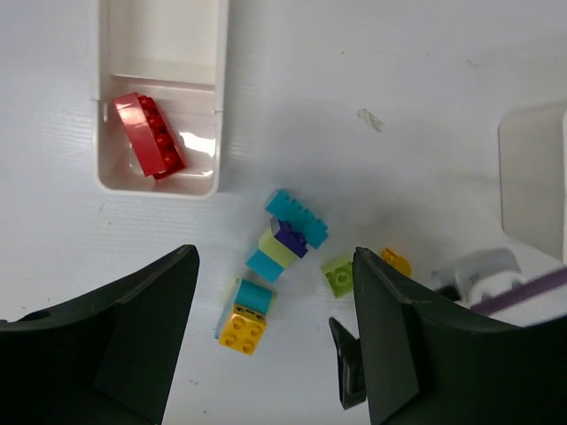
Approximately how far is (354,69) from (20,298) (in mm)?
402

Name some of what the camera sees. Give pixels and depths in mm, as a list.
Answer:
- red brick [149, 135]: 277 mm

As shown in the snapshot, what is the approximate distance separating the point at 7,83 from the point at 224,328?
0.954 ft

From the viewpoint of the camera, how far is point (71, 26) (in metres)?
0.303

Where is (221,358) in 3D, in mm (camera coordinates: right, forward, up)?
(-68, 381, -156)

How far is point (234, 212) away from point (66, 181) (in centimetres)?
16.1

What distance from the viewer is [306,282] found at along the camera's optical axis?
0.373 meters

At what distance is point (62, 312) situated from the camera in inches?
3.01

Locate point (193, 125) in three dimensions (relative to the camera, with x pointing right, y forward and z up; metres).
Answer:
(-0.085, 0.327, 0.085)

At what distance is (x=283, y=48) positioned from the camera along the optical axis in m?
0.324

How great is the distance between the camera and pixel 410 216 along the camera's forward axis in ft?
1.211

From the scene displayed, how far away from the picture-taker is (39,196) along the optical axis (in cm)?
32.9

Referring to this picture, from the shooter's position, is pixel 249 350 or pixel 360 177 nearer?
pixel 249 350

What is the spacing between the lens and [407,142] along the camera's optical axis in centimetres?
35.3

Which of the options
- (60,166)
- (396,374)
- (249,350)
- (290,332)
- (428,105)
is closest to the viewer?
(396,374)

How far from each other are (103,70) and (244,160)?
0.454 ft

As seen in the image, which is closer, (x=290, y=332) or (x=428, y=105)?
(x=428, y=105)

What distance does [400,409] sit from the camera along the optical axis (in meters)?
0.082
